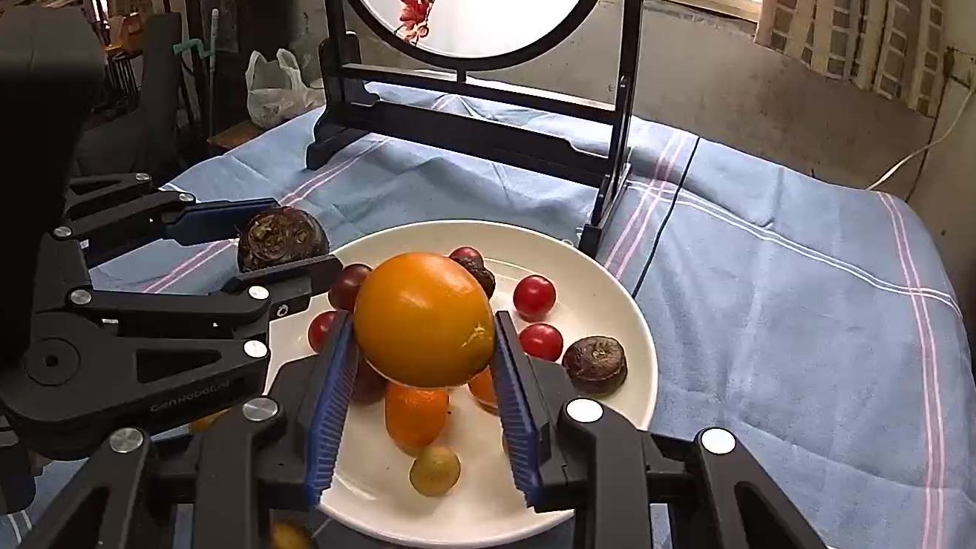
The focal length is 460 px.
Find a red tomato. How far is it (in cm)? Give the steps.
Location: (534, 297)
Edge pixels: (523, 318), (544, 277)
Apparent size = √((544 - 523)² + (318 - 277)²) = 46 px
Real size ≈ 3.3 cm
Depth = focal length · real size / apparent size = 460 · 3.3 / 46 = 33.0 cm
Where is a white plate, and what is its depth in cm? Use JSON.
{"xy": [373, 498], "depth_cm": 20.9}
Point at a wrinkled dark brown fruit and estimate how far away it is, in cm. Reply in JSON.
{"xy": [278, 237], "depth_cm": 18.7}
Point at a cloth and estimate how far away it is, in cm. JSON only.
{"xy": [798, 304], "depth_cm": 29.3}
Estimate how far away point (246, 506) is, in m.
0.05
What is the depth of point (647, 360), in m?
0.24
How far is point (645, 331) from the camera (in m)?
0.26
